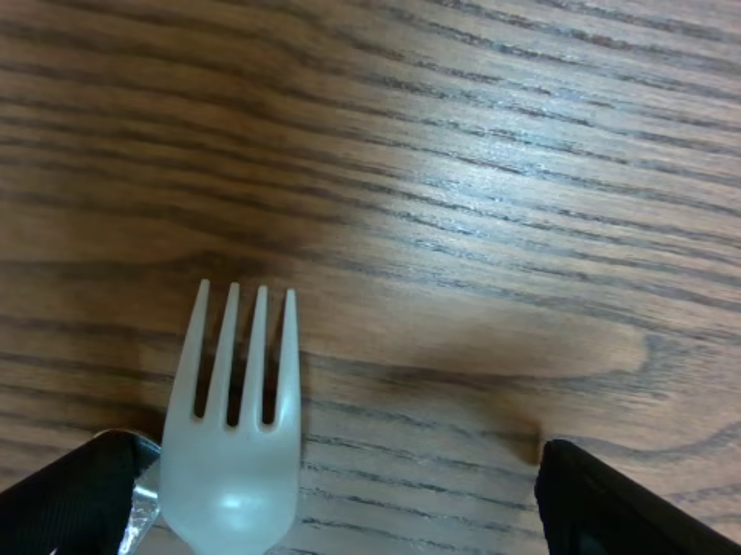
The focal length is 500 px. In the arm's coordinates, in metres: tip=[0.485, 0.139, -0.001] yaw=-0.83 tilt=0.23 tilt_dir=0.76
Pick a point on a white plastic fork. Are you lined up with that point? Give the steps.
White plastic fork: at (229, 484)
Where the gripper would land: (333, 443)
Offset right in the picture ≈ -0.018 m
Offset up in the picture ≈ -0.002 m
Picture right, in the arm's axes = (cos(yaw), sin(yaw)) = (cos(-0.83), sin(-0.83)) = (0.675, -0.738)
Picture up, in the arm's axes = (-sin(yaw), cos(yaw)) = (0.738, 0.675)
Move = offset right · picture right + offset up · picture up = -0.018 · (0.675, -0.738) + (-0.002) · (0.738, 0.675) = (-0.014, 0.012) m
New position = tip + move = (0.485, 0.139) + (-0.014, 0.012) = (0.471, 0.151) m
Length of the move = √((-0.014)² + 0.012²) = 0.018 m
Lined up (within 0.02 m)? 0.018 < 0.02, so yes
